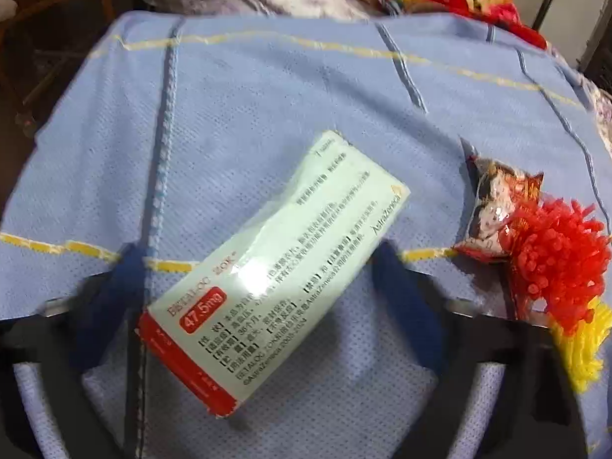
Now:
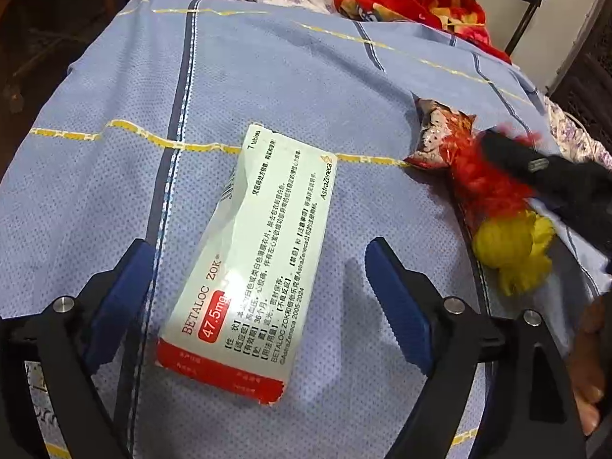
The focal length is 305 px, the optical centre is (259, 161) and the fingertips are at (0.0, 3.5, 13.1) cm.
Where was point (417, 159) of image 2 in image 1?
[468, 248]
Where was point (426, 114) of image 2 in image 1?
[483, 179]
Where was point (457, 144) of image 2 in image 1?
[522, 223]
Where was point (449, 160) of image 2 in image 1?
[510, 248]
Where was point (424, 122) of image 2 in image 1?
[480, 191]
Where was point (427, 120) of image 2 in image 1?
[484, 189]
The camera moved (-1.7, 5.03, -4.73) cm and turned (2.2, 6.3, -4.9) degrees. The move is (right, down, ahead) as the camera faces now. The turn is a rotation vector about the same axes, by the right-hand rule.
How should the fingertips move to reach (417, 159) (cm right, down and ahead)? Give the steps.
Same point in image 1: (468, 248)
Lens distortion: too large to triangulate
Depth by eye: about 15.8 cm
Right of the camera: about 9.0 cm
Down from the camera: about -0.1 cm
From the fingertips = (right, down, depth) - fingertips = (9.0, -0.1, 15.8) - (0.0, 3.5, 13.1) = (9.0, -3.6, 2.7) cm
Would closing now pinch that exact spot? no
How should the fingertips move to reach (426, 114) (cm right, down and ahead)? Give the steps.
Same point in image 1: (483, 179)
Lens distortion: too large to triangulate
Depth by eye: about 16.9 cm
Right of the camera: about 10.4 cm
Down from the camera: about -2.9 cm
From the fingertips = (right, down, depth) - fingertips = (10.4, -2.9, 16.9) - (0.0, 3.5, 13.1) = (10.4, -6.4, 3.8) cm
Would closing now pinch that exact spot? no
